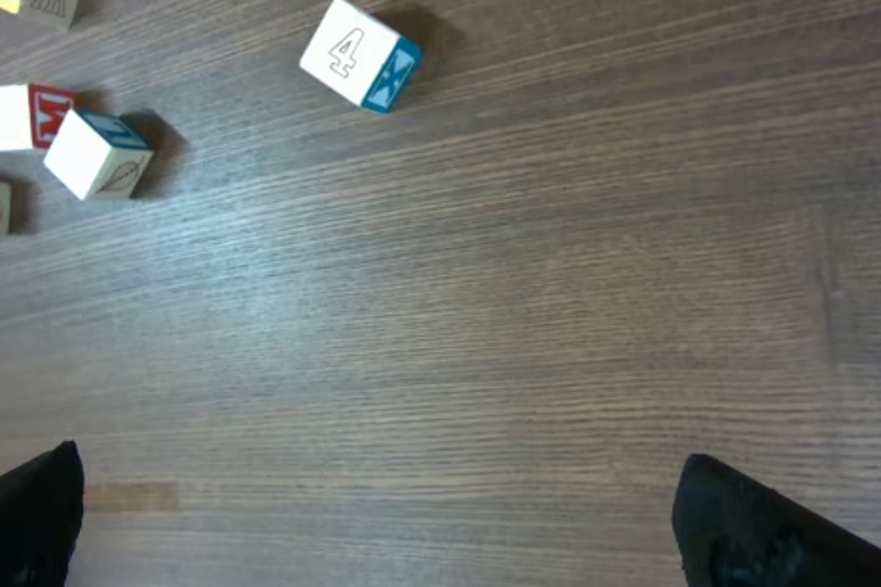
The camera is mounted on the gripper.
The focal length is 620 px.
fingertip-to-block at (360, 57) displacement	left by 1 centimeter; up by 4 centimeters; forward by 17 centimeters
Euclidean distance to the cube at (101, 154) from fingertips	23 centimeters
